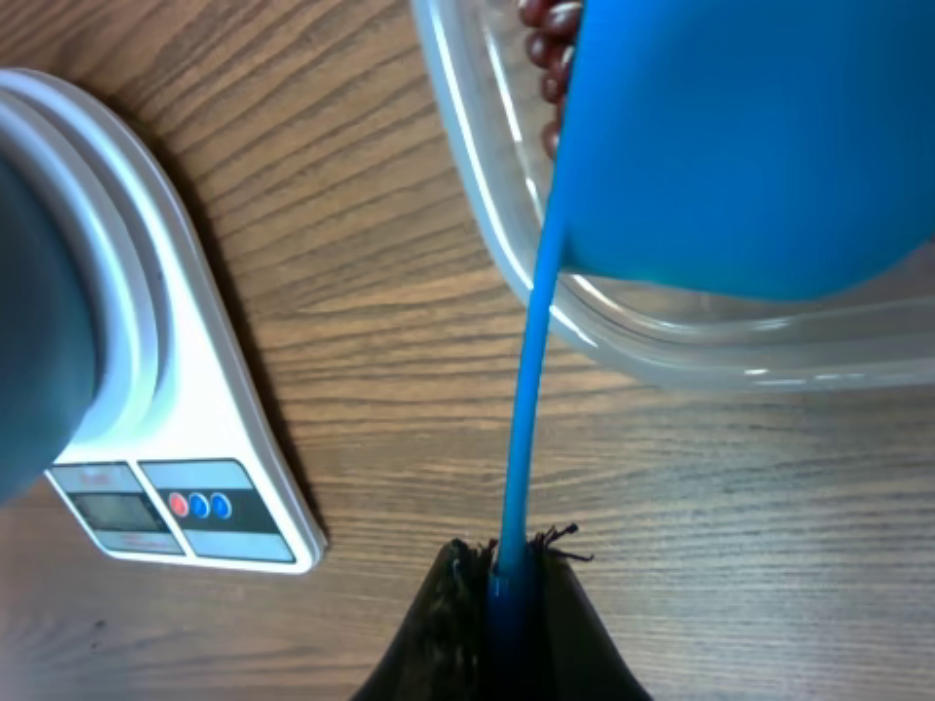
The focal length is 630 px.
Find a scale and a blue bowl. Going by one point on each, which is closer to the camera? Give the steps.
Scale: pixel (168, 476), depth ≈ 27.1 cm
Blue bowl: pixel (0, 349), depth ≈ 18.1 cm
Comparison: 18.1 < 27.1
Closer: blue bowl
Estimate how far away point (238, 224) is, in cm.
23.3
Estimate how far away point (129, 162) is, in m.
0.22
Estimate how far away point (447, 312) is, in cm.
21.0
